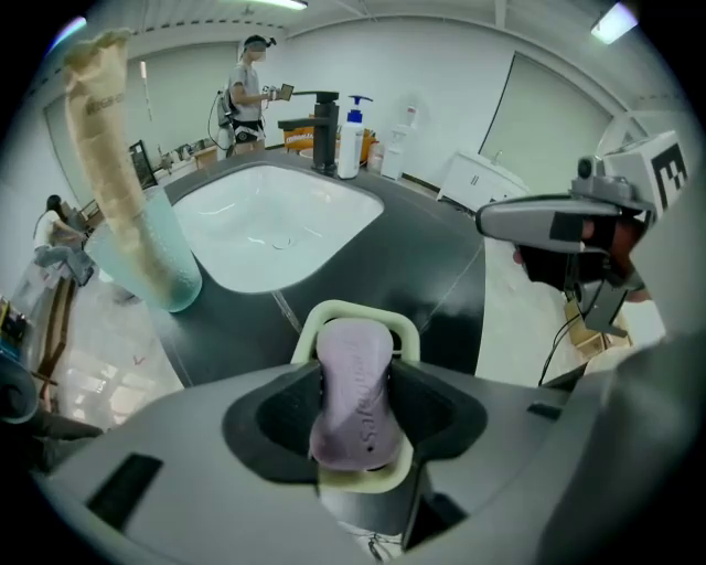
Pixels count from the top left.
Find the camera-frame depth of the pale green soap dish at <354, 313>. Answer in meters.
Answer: About 0.110m.
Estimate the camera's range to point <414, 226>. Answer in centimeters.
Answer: Its depth is about 23.7cm.
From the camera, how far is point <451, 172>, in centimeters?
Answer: Somewhere near 172.5cm.
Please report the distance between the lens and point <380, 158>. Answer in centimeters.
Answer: 226.0cm from the camera.
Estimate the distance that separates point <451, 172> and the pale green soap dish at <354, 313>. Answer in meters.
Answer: Best guess: 2.480m.
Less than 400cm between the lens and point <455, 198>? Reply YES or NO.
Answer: YES
